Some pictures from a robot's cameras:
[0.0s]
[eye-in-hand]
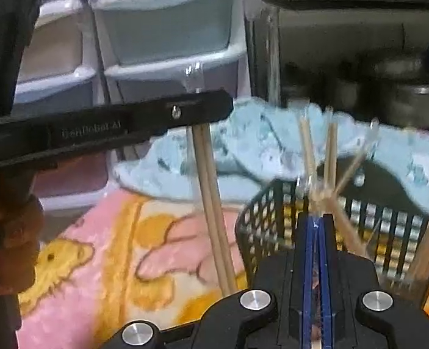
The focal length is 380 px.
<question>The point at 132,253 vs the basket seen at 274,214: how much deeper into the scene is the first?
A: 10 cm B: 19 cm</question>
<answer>A</answer>
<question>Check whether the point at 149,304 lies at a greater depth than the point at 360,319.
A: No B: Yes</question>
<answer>B</answer>
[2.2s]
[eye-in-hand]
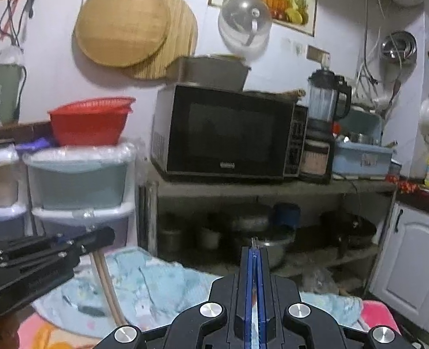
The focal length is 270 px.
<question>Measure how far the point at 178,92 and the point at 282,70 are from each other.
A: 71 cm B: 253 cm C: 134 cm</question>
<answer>A</answer>
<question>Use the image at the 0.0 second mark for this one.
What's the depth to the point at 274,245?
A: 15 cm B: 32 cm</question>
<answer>B</answer>
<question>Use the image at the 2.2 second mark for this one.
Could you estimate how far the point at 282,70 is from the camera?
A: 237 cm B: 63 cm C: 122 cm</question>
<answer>C</answer>
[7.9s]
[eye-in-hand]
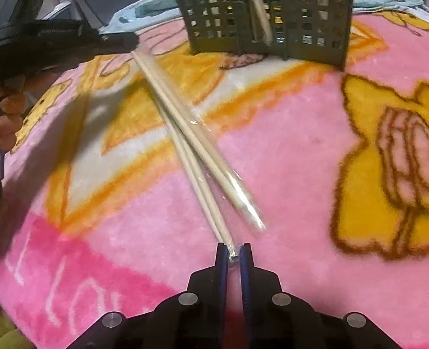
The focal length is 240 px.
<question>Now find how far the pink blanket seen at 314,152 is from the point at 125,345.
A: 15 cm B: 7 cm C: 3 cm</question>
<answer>A</answer>
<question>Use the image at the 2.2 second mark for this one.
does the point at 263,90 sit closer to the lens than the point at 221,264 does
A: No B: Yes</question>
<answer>A</answer>
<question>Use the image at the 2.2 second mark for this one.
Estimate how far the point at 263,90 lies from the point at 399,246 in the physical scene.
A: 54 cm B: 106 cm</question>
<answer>B</answer>
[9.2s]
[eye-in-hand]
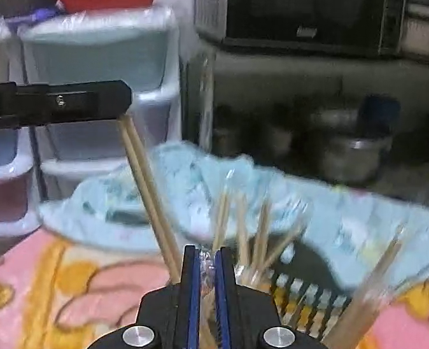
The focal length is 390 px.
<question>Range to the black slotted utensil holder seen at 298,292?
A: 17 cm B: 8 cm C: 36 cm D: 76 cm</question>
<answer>C</answer>
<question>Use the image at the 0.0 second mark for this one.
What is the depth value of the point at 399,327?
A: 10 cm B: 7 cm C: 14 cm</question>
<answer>B</answer>
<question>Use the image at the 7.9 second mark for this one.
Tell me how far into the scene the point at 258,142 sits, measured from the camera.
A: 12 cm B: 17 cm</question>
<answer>B</answer>
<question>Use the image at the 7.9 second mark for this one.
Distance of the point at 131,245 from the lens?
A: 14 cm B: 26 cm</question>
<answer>A</answer>
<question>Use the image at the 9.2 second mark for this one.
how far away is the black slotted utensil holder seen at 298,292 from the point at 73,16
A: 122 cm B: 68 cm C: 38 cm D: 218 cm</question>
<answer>B</answer>
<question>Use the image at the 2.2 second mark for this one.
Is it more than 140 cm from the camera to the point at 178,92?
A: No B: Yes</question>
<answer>A</answer>
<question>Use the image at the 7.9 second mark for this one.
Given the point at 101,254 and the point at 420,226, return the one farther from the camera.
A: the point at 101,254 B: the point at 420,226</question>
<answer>A</answer>
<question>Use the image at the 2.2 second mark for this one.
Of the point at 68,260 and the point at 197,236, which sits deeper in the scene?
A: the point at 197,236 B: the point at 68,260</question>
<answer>A</answer>
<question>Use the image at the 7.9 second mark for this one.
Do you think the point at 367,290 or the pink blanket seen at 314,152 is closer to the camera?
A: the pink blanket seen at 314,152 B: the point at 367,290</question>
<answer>B</answer>
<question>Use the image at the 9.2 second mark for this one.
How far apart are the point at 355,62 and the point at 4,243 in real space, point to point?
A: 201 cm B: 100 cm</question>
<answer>B</answer>
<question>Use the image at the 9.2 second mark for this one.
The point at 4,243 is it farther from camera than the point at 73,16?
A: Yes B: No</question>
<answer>A</answer>
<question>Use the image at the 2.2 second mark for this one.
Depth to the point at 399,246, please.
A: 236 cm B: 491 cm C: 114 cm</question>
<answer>C</answer>
